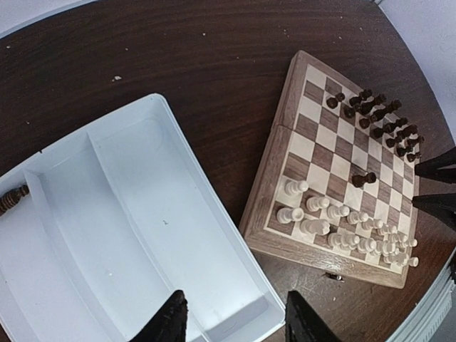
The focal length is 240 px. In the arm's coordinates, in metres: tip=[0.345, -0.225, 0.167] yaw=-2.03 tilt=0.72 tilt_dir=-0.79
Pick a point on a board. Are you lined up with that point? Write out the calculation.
Board: at (317, 146)
Going straight down, the gripper lands at: (195, 264)
Error right in the image: about 0.139 m
Error up in the image: about 0.137 m
Image right, in the arm's axes = (cos(yaw), sin(yaw)) = (cos(-2.03), sin(-2.03)) = (-0.443, -0.896)
Image up, in the arm's axes = (-sin(yaw), cos(yaw)) = (0.896, -0.443)
Move = error right * image right + error up * image up = 0.139 * (-0.443, -0.896) + 0.137 * (0.896, -0.443) = (0.061, -0.185) m
Target = tip + move = (0.345, -0.225) + (0.061, -0.185) = (0.406, -0.410) m
Length of the move = sqrt(0.061^2 + (-0.185)^2) = 0.195 m
Lined up (within 0.02 m)? 0.195 >= 0.02, so no
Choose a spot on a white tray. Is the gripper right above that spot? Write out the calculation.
White tray: at (122, 224)
Going straight down, the gripper lands at: (195, 264)
Error right in the image: about -0.078 m
Error up in the image: about 0.037 m
Image right, in the arm's axes = (cos(yaw), sin(yaw)) = (cos(-2.03), sin(-2.03)) = (-0.443, -0.896)
Image up, in the arm's axes = (-sin(yaw), cos(yaw)) = (0.896, -0.443)
Move = error right * image right + error up * image up = -0.078 * (-0.443, -0.896) + 0.037 * (0.896, -0.443) = (0.068, 0.053) m
Target = tip + move = (0.345, -0.225) + (0.068, 0.053) = (0.413, -0.172) m
Length of the move = sqrt(0.068^2 + 0.053^2) = 0.086 m
Lined up (within 0.02 m)? 0.086 >= 0.02, so no
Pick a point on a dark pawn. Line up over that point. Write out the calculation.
Dark pawn: at (365, 94)
Going straight down, the gripper lands at: (195, 264)
Error right in the image: about 0.215 m
Error up in the image: about 0.215 m
Image right, in the arm's axes = (cos(yaw), sin(yaw)) = (cos(-2.03), sin(-2.03)) = (-0.443, -0.896)
Image up, in the arm's axes = (-sin(yaw), cos(yaw)) = (0.896, -0.443)
Move = error right * image right + error up * image up = 0.215 * (-0.443, -0.896) + 0.215 * (0.896, -0.443) = (0.097, -0.288) m
Target = tip + move = (0.345, -0.225) + (0.097, -0.288) = (0.442, -0.513) m
Length of the move = sqrt(0.097^2 + (-0.288)^2) = 0.304 m
Lined up already (within 0.02 m)? 0.304 >= 0.02, so no
